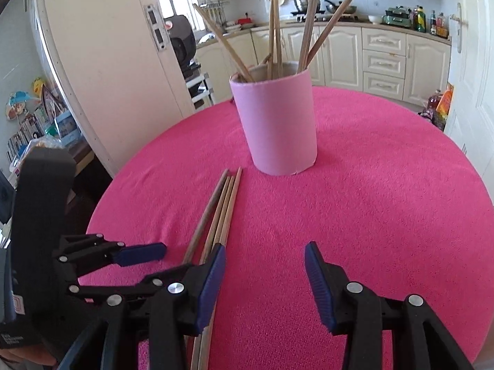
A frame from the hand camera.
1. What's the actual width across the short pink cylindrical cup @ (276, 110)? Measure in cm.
7.1 centimetres
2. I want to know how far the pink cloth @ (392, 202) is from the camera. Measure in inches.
6.9 inches
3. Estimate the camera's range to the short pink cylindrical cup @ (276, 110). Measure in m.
0.175 metres
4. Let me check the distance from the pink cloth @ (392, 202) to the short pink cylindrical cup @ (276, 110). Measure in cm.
13.5 centimetres
